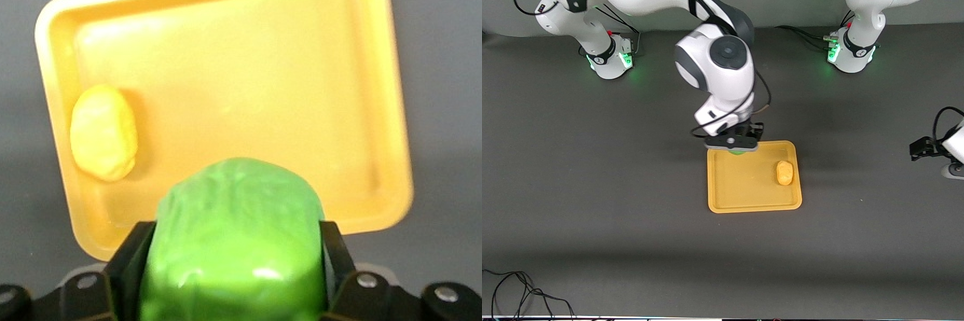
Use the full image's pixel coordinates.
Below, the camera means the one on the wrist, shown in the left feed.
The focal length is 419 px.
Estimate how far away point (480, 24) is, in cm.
40.4
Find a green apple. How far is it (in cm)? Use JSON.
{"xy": [236, 254], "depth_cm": 13.1}
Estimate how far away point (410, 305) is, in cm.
11.0
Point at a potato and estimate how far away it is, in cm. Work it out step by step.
Location: (103, 131)
Edge pixels: (103, 85), (103, 179)
Size in pixels = 179 − 85 = 94 px
Actual size ≈ 8.6 cm
Depth = focal length × actual size / size in pixels = 419 × 8.6 / 94 = 38.3 cm
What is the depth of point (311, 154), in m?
0.42
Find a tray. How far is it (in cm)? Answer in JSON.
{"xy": [252, 76], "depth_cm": 41.5}
